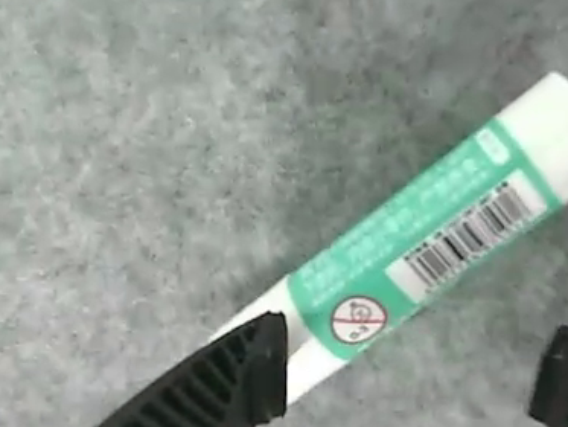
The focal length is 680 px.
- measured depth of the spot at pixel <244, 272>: 0.14 metres
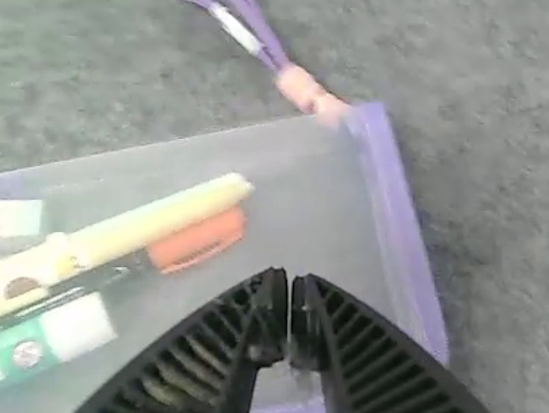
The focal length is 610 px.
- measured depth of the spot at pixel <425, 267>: 0.25 metres
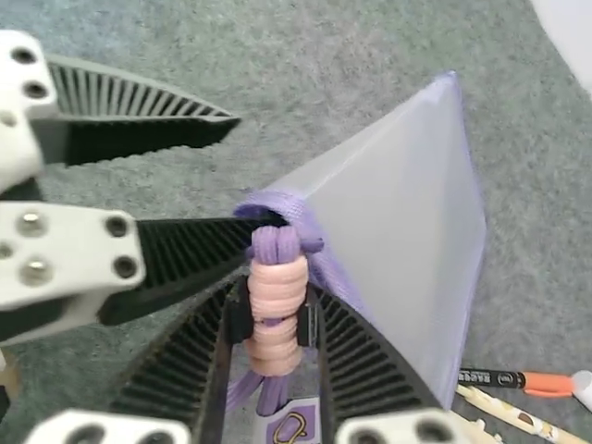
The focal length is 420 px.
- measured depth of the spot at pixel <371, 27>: 0.35 metres
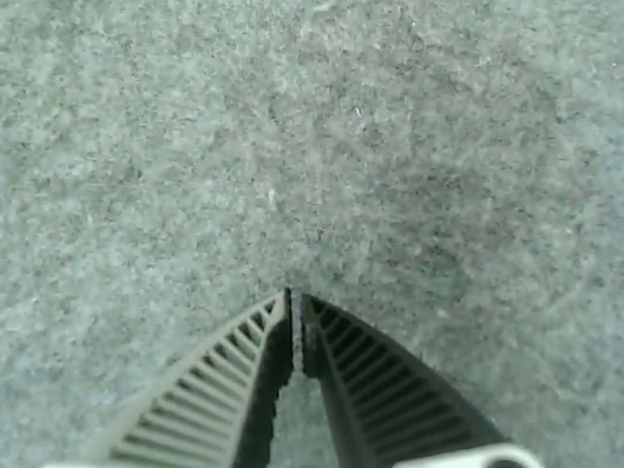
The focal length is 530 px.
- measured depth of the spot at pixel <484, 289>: 0.16 metres
